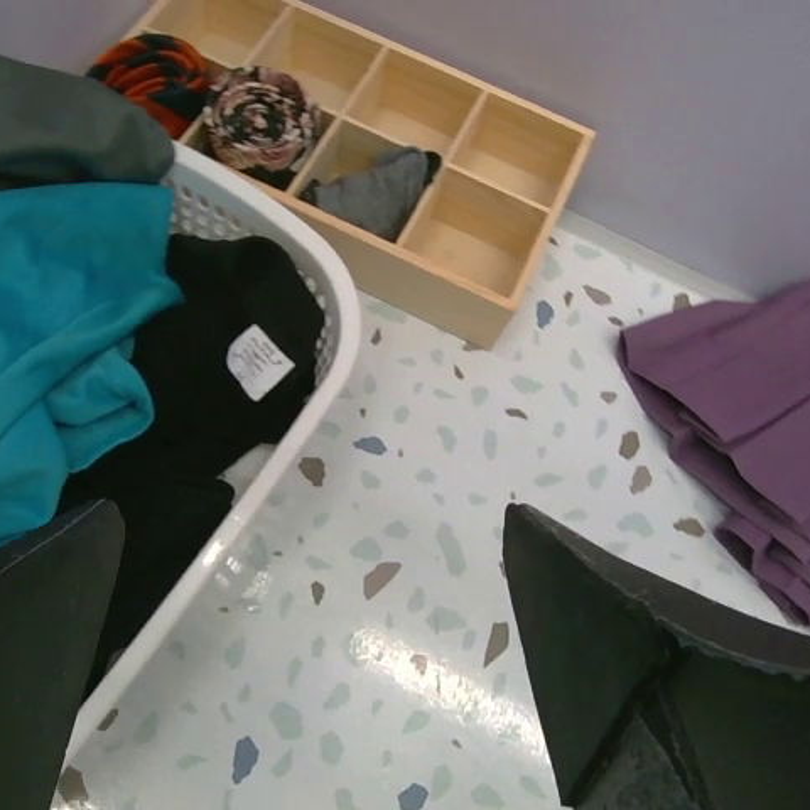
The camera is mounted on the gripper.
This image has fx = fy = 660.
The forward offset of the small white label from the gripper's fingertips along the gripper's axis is 16 centimetres.
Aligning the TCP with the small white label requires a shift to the left.
